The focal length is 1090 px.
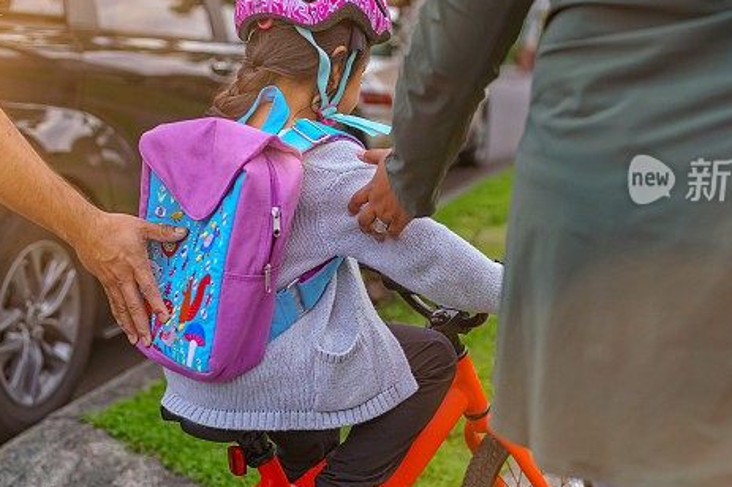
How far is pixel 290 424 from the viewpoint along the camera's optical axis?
2094 mm

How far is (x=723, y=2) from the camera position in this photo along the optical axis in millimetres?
1221

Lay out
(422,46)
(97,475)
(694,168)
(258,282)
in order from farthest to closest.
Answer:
1. (97,475)
2. (258,282)
3. (422,46)
4. (694,168)

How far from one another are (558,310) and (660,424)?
6.9 inches

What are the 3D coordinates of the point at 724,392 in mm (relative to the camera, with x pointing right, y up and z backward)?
(409, -169, -1258)

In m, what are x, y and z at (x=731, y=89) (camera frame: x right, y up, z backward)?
(0.41, 0.17, -1.22)

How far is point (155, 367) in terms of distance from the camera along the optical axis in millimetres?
4645

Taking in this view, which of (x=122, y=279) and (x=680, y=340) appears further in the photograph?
(x=122, y=279)

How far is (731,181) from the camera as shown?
4.00ft

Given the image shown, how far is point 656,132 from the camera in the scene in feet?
4.14

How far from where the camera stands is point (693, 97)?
1242mm

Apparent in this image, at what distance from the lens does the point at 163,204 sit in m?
2.08

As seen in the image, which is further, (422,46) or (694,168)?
(422,46)

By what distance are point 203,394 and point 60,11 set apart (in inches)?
105

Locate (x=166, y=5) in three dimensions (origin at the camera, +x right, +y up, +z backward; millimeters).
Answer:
(-937, 1119, -5040)

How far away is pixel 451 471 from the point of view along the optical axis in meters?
3.80

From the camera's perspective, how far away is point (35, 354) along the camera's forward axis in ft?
13.7

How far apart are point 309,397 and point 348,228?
1.11 ft

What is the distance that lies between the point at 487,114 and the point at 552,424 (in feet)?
36.2

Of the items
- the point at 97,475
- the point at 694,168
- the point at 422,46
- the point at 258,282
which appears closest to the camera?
the point at 694,168

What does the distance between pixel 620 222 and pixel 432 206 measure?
22.2 inches

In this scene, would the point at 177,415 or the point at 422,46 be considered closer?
the point at 422,46

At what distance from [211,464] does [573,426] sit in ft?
8.42
